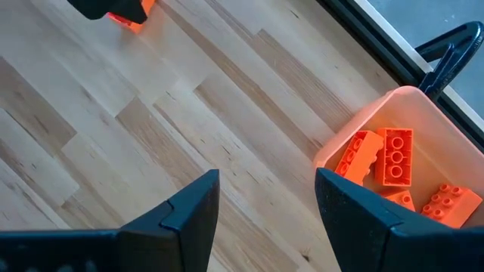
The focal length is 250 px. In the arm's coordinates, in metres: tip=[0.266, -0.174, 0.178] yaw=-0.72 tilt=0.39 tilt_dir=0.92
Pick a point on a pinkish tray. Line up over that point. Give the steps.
Pinkish tray: at (423, 113)
Where the gripper would land: (260, 156)
Offset right in the picture ~ 0.165 m
Offset up in the picture ~ 0.047 m
Picture right, in the arm's axes = (cos(yaw), sin(yaw)) = (cos(-0.72), sin(-0.72)) = (0.752, -0.659)
Picture up, in the arm's axes = (-sin(yaw), cos(yaw)) = (0.659, 0.752)
Move = offset right * picture right + offset up * picture up = 0.165 * (0.752, -0.659) + 0.047 * (0.659, 0.752) = (0.155, -0.073) m
Target = tip + move = (0.266, -0.174) + (0.155, -0.073) = (0.421, -0.247) m
Distance to move = sqrt(0.155**2 + (-0.073)**2) = 0.171 m
Lined up to begin with (within 0.02 m)? 0.171 >= 0.02, so no
